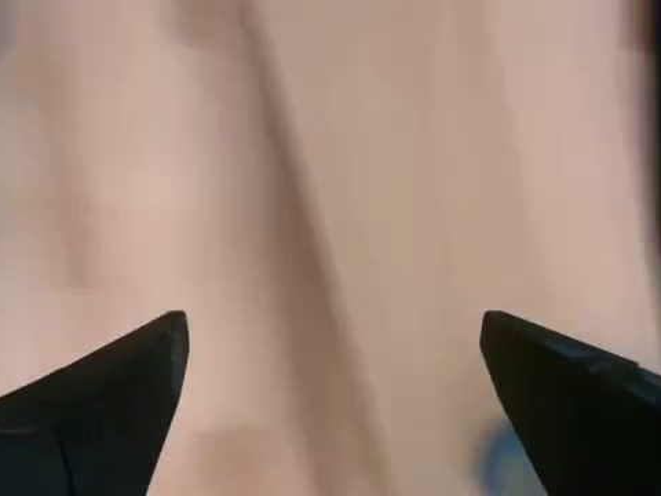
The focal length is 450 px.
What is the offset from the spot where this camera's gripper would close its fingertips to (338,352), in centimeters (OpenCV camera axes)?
(0.1, 5.0, 19.2)

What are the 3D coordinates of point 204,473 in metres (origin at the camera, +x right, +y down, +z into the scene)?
(-0.084, 0.150, 0.291)

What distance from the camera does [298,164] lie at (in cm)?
28.8

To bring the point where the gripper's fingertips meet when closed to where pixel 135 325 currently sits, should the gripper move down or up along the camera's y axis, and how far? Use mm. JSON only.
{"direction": "down", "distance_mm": 30}

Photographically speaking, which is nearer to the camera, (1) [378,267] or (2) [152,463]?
(2) [152,463]

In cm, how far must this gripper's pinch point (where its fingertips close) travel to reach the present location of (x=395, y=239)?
15.4

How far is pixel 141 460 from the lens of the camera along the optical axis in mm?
79

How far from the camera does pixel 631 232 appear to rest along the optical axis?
0.941 ft

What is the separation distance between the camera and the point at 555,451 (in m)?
0.085

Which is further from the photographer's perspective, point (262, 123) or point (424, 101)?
point (262, 123)

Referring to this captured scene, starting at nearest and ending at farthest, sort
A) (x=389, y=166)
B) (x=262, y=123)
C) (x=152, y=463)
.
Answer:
(x=152, y=463), (x=389, y=166), (x=262, y=123)

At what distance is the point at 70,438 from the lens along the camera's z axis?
58 mm

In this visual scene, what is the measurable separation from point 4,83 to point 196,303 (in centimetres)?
17.5

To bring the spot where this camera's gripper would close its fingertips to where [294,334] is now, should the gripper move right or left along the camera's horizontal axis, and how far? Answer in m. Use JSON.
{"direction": "left", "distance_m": 0.028}

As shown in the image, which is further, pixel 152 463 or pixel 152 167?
pixel 152 167

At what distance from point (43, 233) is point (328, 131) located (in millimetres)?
184

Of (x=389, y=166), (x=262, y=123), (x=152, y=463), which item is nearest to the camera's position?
(x=152, y=463)

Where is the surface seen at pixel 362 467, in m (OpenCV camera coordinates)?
(0.022, 0.153, 0.311)

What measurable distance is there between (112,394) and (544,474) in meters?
0.081

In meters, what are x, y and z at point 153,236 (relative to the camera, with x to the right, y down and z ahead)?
(-0.111, -0.007, 0.274)

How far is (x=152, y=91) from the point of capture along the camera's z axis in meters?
0.269

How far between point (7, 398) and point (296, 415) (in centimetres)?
25.6

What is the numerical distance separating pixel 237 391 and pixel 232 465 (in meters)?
0.051

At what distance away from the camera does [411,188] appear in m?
0.258

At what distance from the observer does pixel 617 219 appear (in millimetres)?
284

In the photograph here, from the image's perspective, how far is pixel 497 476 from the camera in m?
0.280

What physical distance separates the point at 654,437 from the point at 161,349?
81 mm
